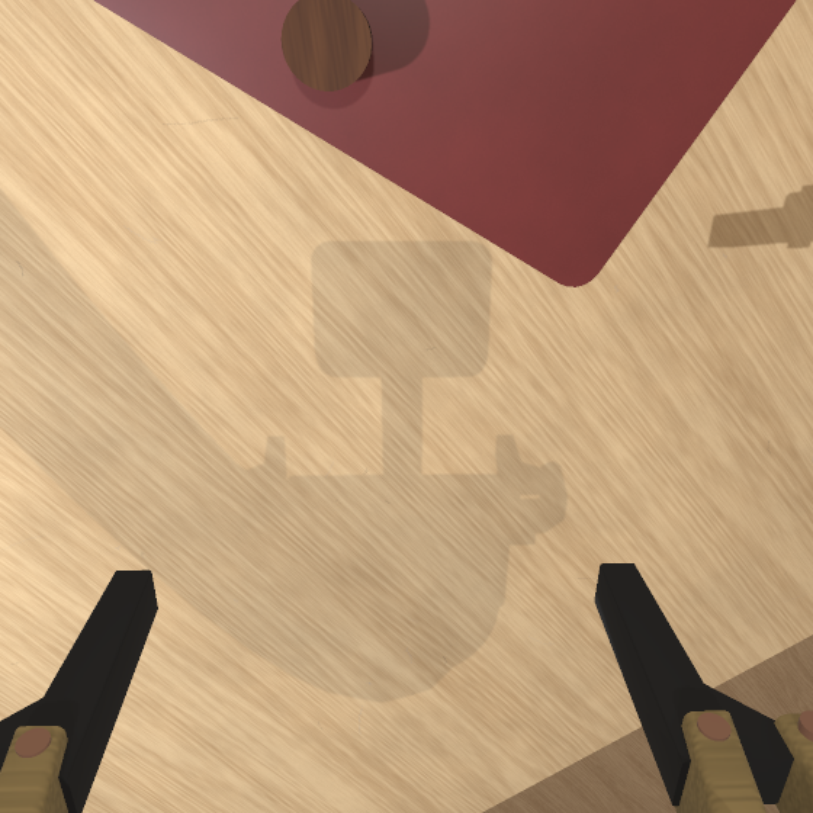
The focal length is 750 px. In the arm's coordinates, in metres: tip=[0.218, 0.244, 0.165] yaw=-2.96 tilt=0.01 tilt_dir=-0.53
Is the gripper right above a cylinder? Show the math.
Cylinder: at (327, 42)
Going straight down, the gripper lands at: (381, 280)
Error right in the picture ≈ -0.018 m
Error up in the picture ≈ 0.093 m
Picture right, in the arm's axes = (cos(yaw), sin(yaw)) = (cos(-2.96), sin(-2.96)) = (-0.984, -0.181)
Picture up, in the arm's axes = (-sin(yaw), cos(yaw)) = (0.181, -0.984)
Move = error right × picture right + error up × picture up = -0.018 × (-0.984, -0.181) + 0.093 × (0.181, -0.984) = (0.035, -0.088) m
Target = tip + move = (0.218, 0.244) + (0.035, -0.088) = (0.253, 0.156) m
Distance to move = √(0.035² + (-0.088)²) = 0.095 m
Lined up (within 0.02 m)? 0.095 ≥ 0.02, so no
